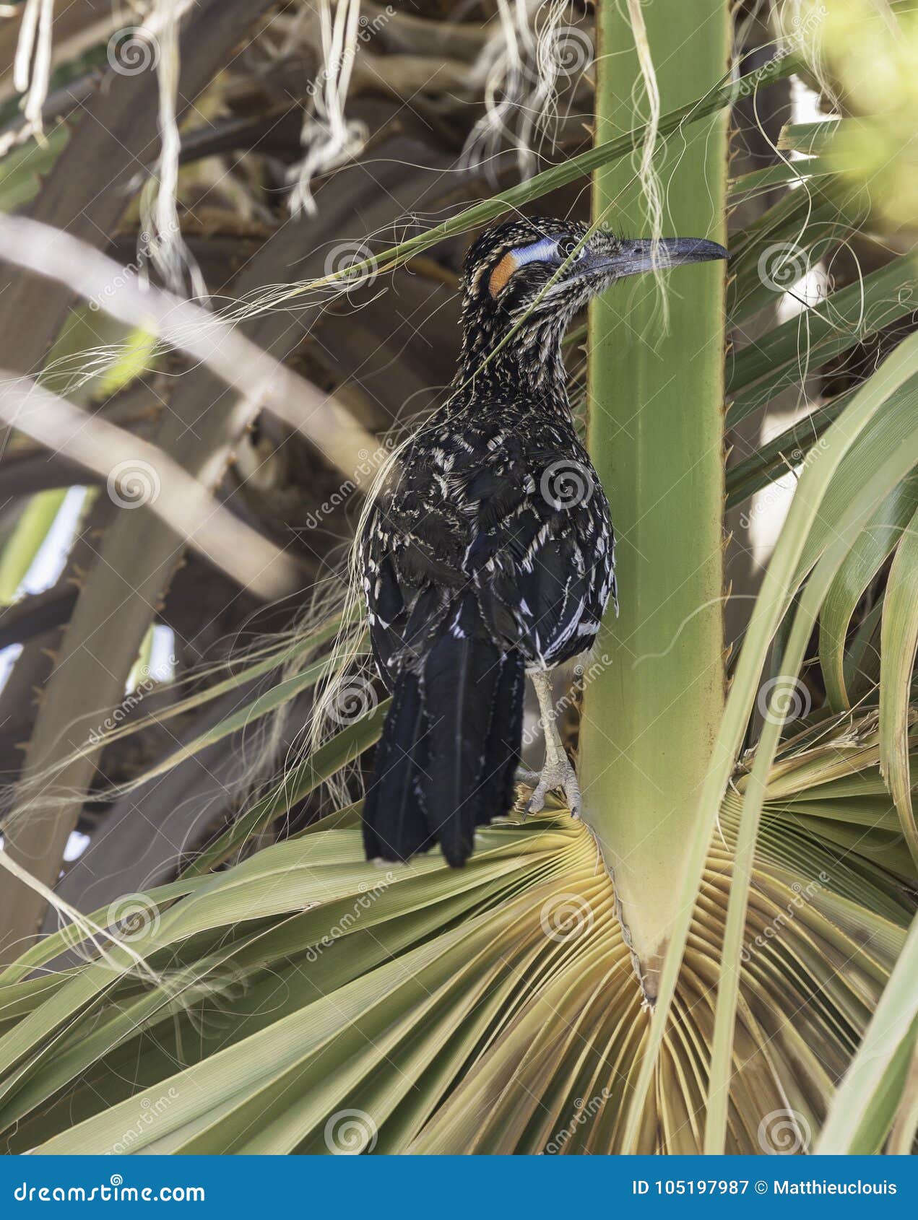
### I'd like the distance from the camera to the bird. Reply in plain English.
The estimated depth of the bird from the camera is 63.8 cm.

### At what distance from the camera does the spot at pixel x=711, y=214 appear? Reply in plain English.
The scene depth at the spot at pixel x=711, y=214 is 59.8 cm.

### how far away is the spot at pixel x=281, y=258 from the bird at pixel x=493, y=544
Reply in plain English.
In the real scene, the bird at pixel x=493, y=544 and the spot at pixel x=281, y=258 are separated by 31.6 cm, point to point.

### What's the distance between the spot at pixel x=247, y=898 and the spot at pixel x=711, y=214? Reply in plain English.
A string stretched from the spot at pixel x=247, y=898 to the spot at pixel x=711, y=214 would measure 29.5 cm.

### Given 60 cm, is the spot at pixel x=281, y=258 nearer the camera than that? Write 1 for yes and 0 for no.
0

### how far away is the spot at pixel x=247, y=898 from the camera in this shot
Reply in plain English.
The estimated depth of the spot at pixel x=247, y=898 from the camera is 54.8 cm.

### Camera distance of the spot at pixel x=915, y=180? Reply in plain English.
Looking through the camera, the spot at pixel x=915, y=180 is about 57.3 cm away.

